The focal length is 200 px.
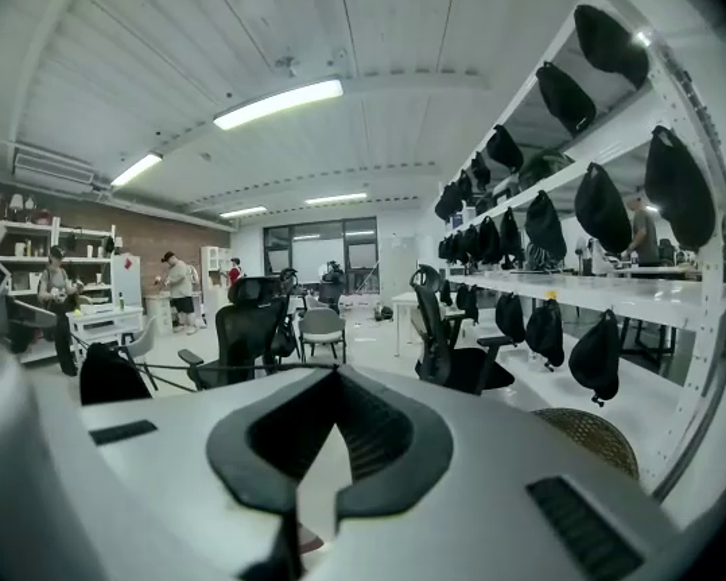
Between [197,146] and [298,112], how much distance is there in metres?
1.503

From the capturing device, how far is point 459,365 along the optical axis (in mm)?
1324

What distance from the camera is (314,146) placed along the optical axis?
2.352 meters

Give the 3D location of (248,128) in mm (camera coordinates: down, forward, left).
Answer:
(-1918, 1727, 1334)

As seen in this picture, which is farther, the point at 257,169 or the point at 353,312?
the point at 353,312

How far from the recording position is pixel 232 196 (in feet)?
11.302

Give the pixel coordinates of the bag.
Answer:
(112, 374)

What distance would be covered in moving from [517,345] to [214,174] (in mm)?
4374

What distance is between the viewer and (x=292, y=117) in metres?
1.716

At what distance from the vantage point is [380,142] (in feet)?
7.917

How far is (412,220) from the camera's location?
4.569 m

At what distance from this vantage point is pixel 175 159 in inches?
72.76

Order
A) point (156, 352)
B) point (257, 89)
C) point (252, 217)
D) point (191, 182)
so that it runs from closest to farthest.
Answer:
point (257, 89) < point (156, 352) < point (191, 182) < point (252, 217)

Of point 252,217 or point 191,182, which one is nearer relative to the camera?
point 191,182

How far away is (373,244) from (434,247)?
1.439m

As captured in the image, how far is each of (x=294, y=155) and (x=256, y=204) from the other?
1903mm

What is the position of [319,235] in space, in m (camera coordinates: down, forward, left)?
(-1.274, 4.471, 0.988)

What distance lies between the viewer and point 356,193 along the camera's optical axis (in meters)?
3.587
